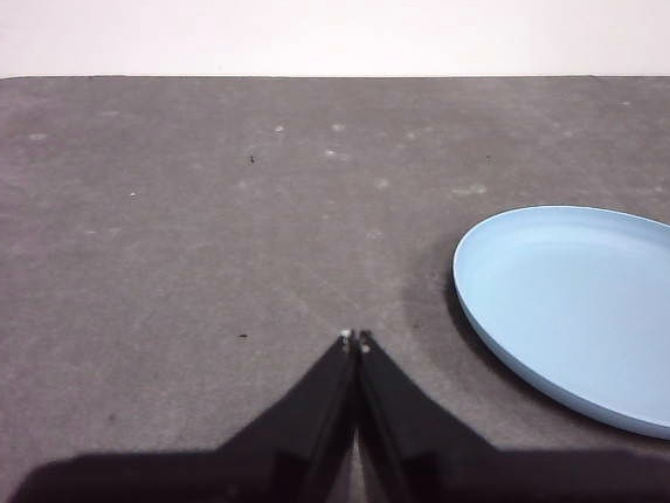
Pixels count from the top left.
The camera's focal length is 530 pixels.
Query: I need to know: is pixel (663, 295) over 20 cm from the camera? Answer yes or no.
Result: Yes
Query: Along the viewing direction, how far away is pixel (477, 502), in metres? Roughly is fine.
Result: It's about 0.05 m away.
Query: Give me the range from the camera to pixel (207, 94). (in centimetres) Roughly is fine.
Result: It's roughly 67 cm from the lens.
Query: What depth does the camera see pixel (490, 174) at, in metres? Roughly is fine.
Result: 0.50 m or so.
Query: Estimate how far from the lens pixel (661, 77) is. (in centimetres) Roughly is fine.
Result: Somewhere near 81 cm.
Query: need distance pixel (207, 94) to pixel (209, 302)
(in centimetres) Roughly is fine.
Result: I get 42 cm.
